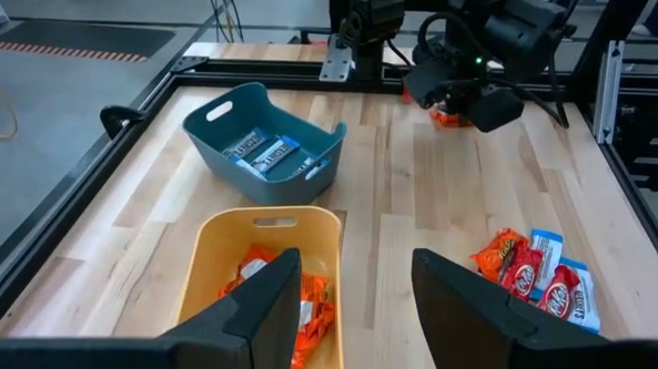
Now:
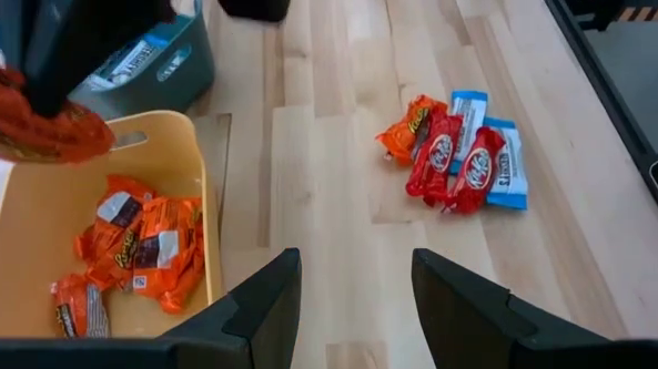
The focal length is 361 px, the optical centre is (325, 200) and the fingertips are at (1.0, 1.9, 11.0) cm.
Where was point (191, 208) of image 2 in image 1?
[322, 286]
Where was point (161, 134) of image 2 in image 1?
[308, 223]
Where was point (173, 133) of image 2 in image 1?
[319, 225]
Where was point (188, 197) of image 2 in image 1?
[318, 276]
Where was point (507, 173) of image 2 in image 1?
[582, 308]
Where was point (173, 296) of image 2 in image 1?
[301, 356]
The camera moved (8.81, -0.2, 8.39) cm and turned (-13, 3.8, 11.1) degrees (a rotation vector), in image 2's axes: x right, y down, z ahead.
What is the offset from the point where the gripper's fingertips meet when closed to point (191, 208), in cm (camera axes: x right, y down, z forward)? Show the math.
Same point in image 1: (322, 286)
Lens distortion: small
Corrected for the turn = (322, 286) rotated by (13, -3.8, -11.1) degrees = (307, 204)
Parallax in x = 307 − 191 = 116 px
Pixels from centre = 307 − 325 = -18 px
Depth = (focal length × move right − pixels from centre × move ahead) ÷ parallax = (361 × 8.81 − (-18) × 8.39) ÷ 116 = (3180.41 − (-151.02)) ÷ 116 = 3331.43 ÷ 116 = 28.7 cm
Right of the camera = (x − centre x) × depth ÷ focal length = (191 − 325) × 28.7 ÷ 361 = -10.7 cm
Down from the camera = (y − centre y) × depth ÷ focal length = (208 − 200) × 28.7 ÷ 361 = 0.6 cm
From the fingertips = (right, down, depth) − fingertips = (-10.7, 0.6, 28.7) − (1.0, 1.9, 11.0) = (-11.7, -1.3, 17.7) cm
Between the fingers? no
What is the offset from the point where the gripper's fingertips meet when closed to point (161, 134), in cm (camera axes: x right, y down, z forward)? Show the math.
Same point in image 1: (308, 223)
Lens distortion: small
Corrected for the turn = (308, 223) rotated by (13, -3.8, -11.1) degrees = (280, 146)
Parallax in x = 280 − 161 = 119 px
Pixels from centre = 280 − 325 = -45 px
Depth = (focal length × move right − pixels from centre × move ahead) ÷ parallax = (361 × 8.81 − (-45) × 8.39) ÷ 119 = (3180.41 − (-377.55)) ÷ 119 = 3557.96 ÷ 119 = 29.9 cm
Right of the camera = (x − centre x) × depth ÷ focal length = (161 − 325) × 29.9 ÷ 361 = -13.6 cm
Down from the camera = (y − centre y) × depth ÷ focal length = (134 − 200) × 29.9 ÷ 361 = -5.5 cm
From the fingertips = (right, down, depth) − fingertips = (-13.6, -5.5, 29.9) − (1.0, 1.9, 11.0) = (-14.6, -7.4, 18.9) cm
Between the fingers? no
